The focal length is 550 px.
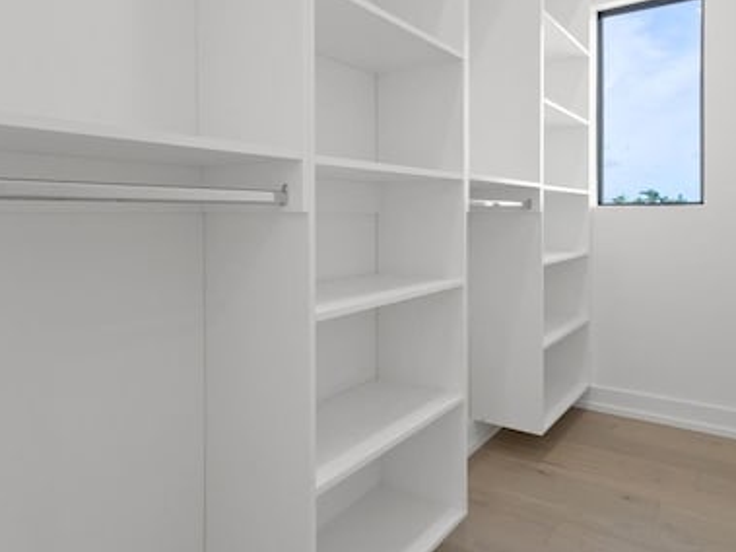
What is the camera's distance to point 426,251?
175 centimetres

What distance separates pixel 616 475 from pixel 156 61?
2.26 m

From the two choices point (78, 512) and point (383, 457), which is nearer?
point (78, 512)

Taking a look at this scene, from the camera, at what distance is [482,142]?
235 cm

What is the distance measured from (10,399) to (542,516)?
1721 mm

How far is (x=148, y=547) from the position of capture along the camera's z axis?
1.32 metres

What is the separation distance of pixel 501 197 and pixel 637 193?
3.56 ft

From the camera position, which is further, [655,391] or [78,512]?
[655,391]

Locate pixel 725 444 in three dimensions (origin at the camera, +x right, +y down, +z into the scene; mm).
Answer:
(1677, 776, 2564)

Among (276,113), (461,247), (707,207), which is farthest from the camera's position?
(707,207)

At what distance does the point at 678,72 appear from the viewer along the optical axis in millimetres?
2681

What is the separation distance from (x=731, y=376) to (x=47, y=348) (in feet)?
9.31

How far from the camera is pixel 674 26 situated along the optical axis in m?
2.66

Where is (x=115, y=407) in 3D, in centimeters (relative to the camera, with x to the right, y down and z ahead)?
(-53, 27, 123)

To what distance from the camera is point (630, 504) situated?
207cm

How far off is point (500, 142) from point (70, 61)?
5.60 ft

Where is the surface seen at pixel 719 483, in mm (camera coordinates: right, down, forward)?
(1409, 817, 2207)

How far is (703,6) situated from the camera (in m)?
2.52

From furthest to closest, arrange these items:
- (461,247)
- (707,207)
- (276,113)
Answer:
(707,207) → (461,247) → (276,113)

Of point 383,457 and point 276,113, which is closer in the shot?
point 276,113

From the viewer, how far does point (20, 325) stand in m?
1.06

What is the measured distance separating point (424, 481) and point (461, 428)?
0.23 m

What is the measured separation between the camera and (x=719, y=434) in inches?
104
